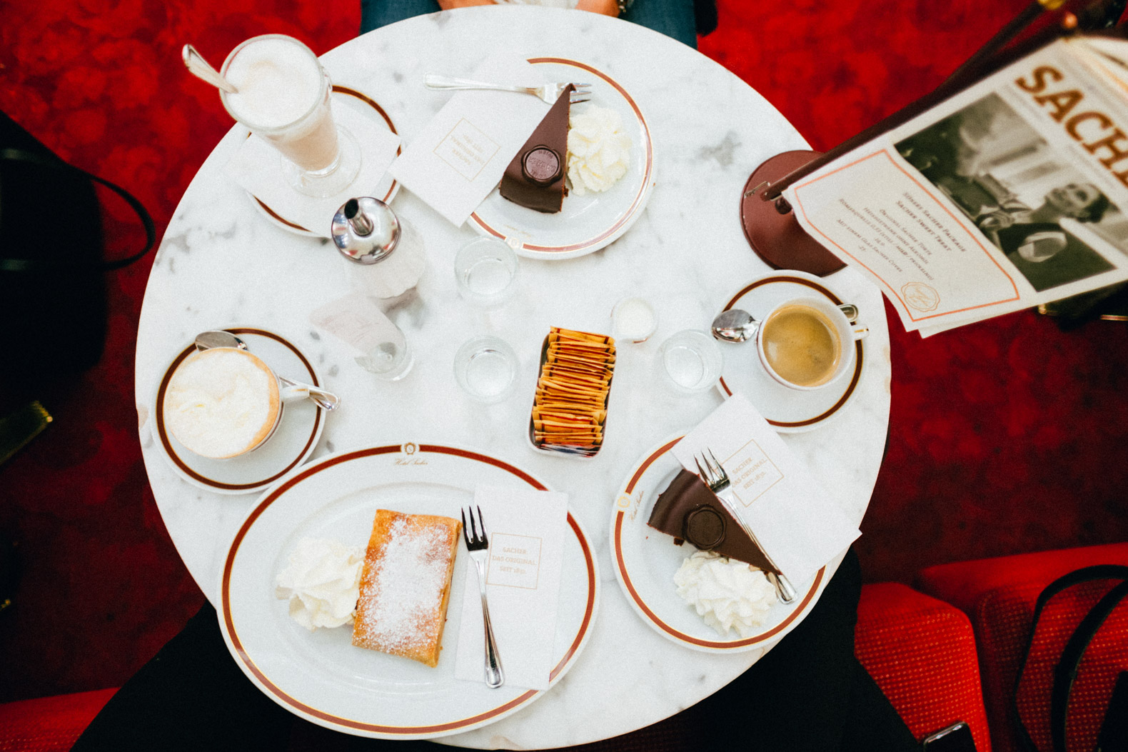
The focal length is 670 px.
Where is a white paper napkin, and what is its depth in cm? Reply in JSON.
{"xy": [515, 585], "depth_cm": 57.0}
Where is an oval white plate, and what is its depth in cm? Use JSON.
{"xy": [330, 654], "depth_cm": 56.9}
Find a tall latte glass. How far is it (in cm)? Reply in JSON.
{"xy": [291, 112], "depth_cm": 55.9}
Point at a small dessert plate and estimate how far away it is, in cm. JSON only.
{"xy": [665, 560], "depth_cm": 58.3}
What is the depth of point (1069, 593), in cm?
75.5
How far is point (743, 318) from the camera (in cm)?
59.1
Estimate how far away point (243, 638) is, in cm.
55.7
